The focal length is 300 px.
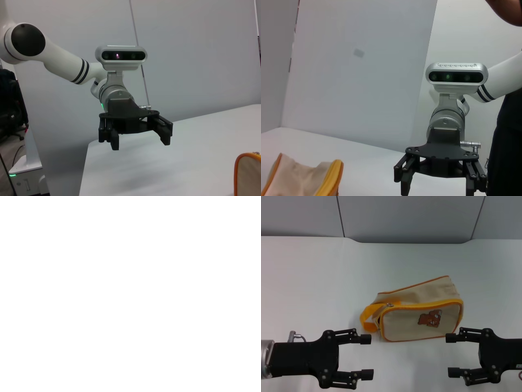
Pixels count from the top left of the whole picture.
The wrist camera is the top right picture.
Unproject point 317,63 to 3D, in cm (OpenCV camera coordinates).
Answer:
(-22.7, -10.6, 92.8)

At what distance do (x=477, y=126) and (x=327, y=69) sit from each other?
1620 millimetres

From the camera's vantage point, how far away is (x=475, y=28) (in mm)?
2170

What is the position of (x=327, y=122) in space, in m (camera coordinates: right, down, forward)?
(-0.200, 0.078, 0.934)

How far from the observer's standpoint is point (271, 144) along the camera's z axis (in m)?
0.76

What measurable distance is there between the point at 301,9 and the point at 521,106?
70.9 centimetres

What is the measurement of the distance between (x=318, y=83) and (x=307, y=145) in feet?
0.70

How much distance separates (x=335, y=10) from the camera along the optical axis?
91.3cm

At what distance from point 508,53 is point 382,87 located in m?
1.55

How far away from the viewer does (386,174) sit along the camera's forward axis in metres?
0.70

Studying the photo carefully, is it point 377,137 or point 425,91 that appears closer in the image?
point 377,137

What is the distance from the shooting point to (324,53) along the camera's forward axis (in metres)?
0.92

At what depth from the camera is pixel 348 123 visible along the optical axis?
92.8 cm

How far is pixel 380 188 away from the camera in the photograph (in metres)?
0.62

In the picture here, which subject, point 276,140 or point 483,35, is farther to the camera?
point 483,35

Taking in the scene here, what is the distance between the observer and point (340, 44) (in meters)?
0.92

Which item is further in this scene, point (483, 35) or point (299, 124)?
point (483, 35)

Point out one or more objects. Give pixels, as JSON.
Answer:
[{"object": "bag", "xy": [296, 185]}]
